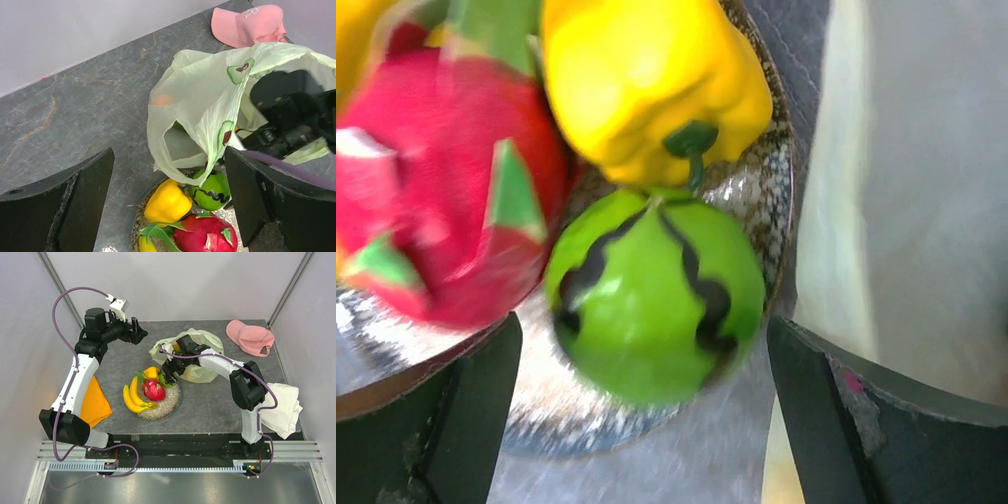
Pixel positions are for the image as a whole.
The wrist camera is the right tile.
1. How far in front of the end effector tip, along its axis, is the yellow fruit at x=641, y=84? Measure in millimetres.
49 mm forward.
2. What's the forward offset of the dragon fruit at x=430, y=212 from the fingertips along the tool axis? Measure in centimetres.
About 2.3 cm along the axis.
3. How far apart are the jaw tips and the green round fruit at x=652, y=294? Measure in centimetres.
About 2.2 cm from the green round fruit at x=652, y=294.
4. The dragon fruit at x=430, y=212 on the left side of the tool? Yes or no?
Yes.
